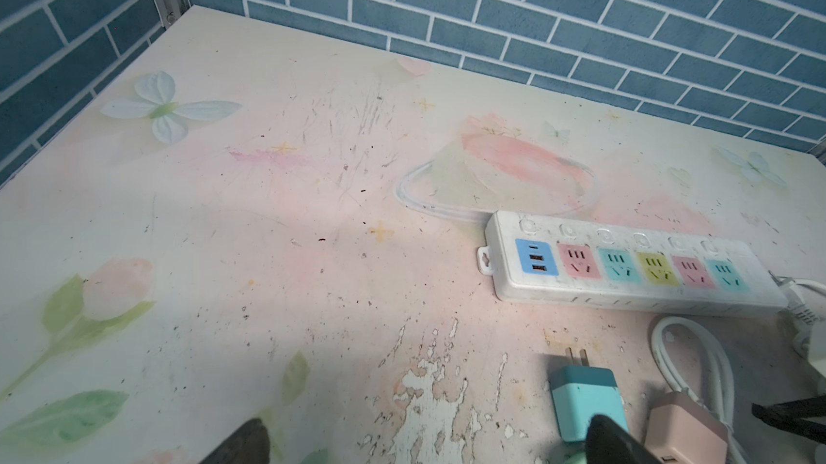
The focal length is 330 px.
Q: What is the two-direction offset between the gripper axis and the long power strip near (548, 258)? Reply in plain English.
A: Move 10.8 cm right and 5.8 cm down.
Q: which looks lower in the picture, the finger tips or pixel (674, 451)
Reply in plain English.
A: Pixel (674, 451) is lower in the picture.
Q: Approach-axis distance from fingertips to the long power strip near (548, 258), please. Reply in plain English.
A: Around 18.5 cm to go.
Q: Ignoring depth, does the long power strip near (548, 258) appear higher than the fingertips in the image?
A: Yes.
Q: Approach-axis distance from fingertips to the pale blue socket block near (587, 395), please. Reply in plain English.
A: Around 9.6 cm to go.
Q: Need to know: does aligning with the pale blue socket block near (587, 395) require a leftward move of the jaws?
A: No
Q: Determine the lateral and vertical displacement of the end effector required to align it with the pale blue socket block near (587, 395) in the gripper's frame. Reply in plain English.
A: You'd move 11.4 cm right and 11.0 cm down.
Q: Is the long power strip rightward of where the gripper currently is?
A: Yes
